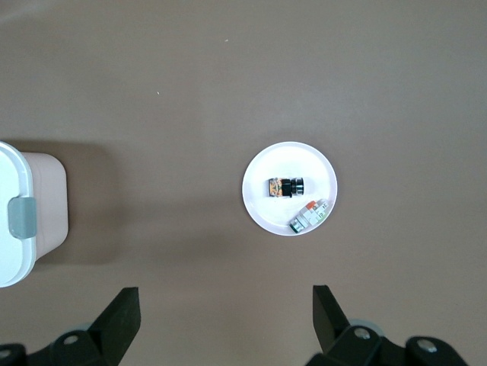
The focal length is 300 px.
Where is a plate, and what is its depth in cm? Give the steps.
Position in the image: (290, 159)
Endpoints: (242, 188), (337, 188)
Apparent span = 337 − 242 = 95 px
Actual span ≈ 18.7 cm
Depth = focal length × actual span ÷ apparent span = 300 × 18.7 ÷ 95 = 59.1 cm
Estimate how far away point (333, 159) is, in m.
0.584
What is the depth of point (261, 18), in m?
0.557
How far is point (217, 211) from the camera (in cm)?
60.2
